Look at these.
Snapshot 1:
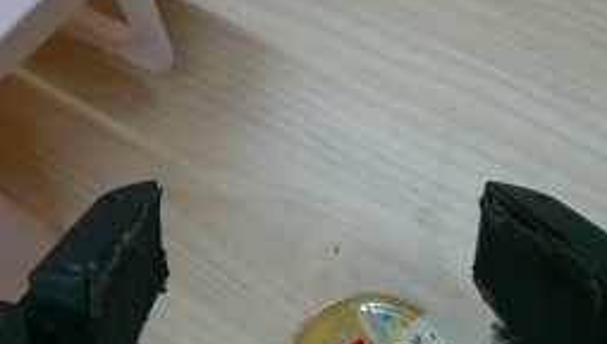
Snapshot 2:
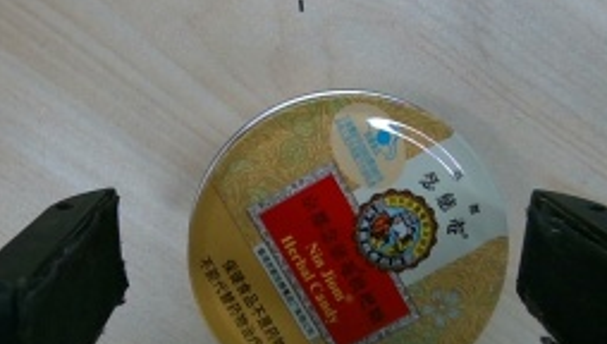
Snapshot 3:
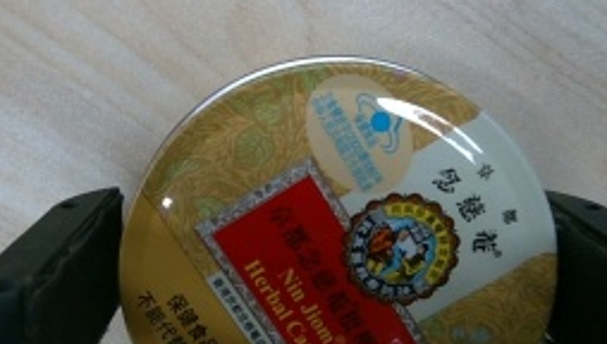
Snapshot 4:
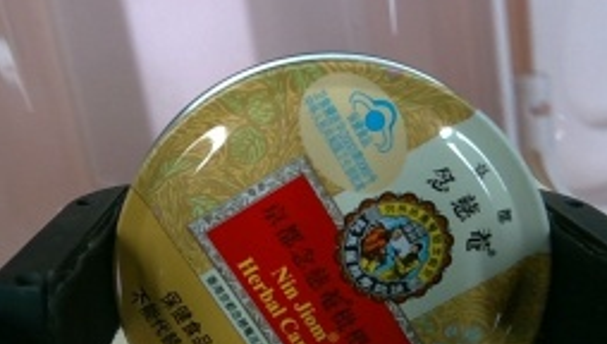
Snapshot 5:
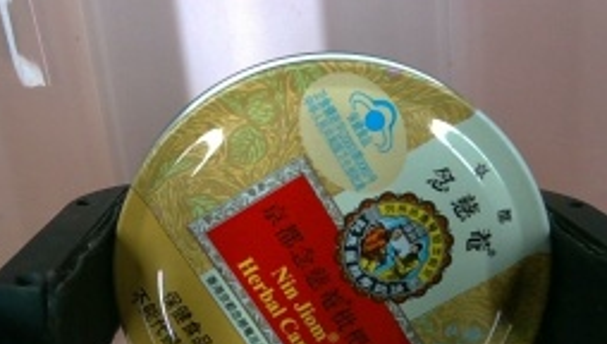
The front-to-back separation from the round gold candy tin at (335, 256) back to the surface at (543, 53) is 15.0 centimeters.
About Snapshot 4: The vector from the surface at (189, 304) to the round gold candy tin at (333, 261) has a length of 2.1 centimeters.
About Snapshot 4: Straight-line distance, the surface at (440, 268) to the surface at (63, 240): 5.2 centimeters.
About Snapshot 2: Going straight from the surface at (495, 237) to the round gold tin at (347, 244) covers 3.2 centimeters.
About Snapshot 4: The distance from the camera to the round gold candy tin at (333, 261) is 6.8 centimeters.
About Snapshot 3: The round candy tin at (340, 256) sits 8.0 centimeters from the camera.
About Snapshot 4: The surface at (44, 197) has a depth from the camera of 25.0 centimeters.
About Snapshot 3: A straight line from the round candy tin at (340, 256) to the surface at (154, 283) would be 2.8 centimeters long.
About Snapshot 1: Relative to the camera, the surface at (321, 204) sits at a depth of 23.7 centimeters.
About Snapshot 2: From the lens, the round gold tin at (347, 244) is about 11.2 centimeters away.
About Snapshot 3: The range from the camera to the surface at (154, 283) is 7.1 centimeters.
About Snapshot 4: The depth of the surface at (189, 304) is 7.0 centimeters.
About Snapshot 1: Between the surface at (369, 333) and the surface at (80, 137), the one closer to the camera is the surface at (369, 333).
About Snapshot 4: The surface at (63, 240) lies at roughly 7.1 centimeters from the camera.
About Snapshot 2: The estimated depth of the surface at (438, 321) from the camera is 11.5 centimeters.
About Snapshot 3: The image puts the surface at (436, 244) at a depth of 7.1 centimeters.
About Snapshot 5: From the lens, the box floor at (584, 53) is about 22.0 centimeters away.
